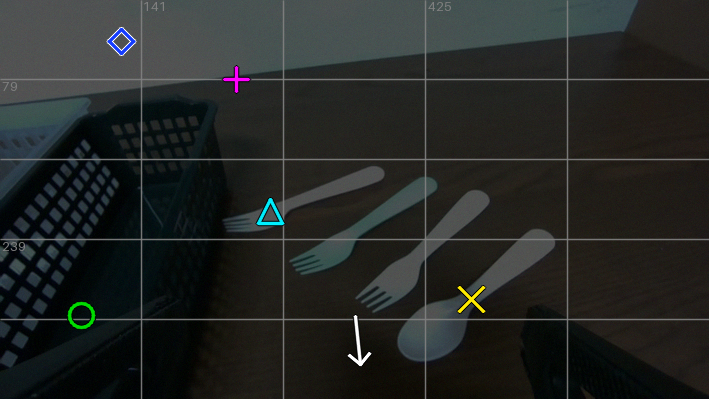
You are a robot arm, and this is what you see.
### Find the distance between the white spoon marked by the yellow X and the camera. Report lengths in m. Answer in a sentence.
The camera sees the white spoon marked by the yellow X at a depth of 0.253 metres.

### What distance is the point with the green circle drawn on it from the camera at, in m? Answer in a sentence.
The camera's distance to the point with the green circle drawn on it comes out to 0.267 metres.

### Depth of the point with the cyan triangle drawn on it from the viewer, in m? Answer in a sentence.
The camera is separated from the point with the cyan triangle drawn on it by 0.334 metres.

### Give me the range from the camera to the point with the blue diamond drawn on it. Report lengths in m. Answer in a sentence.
The range from the camera to the point with the blue diamond drawn on it is 0.519 metres.

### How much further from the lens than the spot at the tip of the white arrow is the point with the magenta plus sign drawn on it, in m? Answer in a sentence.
From the camera, the point with the magenta plus sign drawn on it is more distant than the spot at the tip of the white arrow by 0.341 metres.

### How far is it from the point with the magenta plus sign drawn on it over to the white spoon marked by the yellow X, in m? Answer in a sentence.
Measured point to point, the point with the magenta plus sign drawn on it and the white spoon marked by the yellow X are 0.488 metres apart.

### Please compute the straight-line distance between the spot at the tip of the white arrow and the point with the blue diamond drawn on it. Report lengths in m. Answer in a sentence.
The straight-line distance between the spot at the tip of the white arrow and the point with the blue diamond drawn on it is 0.559 metres.

